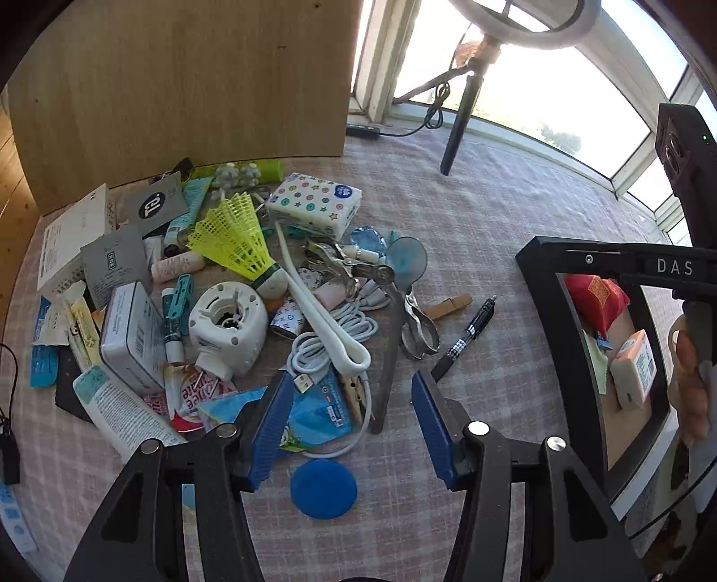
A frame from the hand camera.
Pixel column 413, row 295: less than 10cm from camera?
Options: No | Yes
No
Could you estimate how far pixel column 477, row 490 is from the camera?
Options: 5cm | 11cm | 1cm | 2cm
5cm
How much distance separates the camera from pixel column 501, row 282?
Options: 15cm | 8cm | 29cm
29cm
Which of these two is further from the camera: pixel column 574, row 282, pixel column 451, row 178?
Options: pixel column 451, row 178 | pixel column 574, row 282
pixel column 451, row 178
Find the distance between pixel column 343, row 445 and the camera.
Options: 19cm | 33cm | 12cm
19cm
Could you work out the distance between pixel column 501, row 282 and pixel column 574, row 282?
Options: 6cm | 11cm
11cm
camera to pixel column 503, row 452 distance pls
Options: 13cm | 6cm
6cm
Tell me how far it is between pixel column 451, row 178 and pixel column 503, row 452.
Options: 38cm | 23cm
38cm
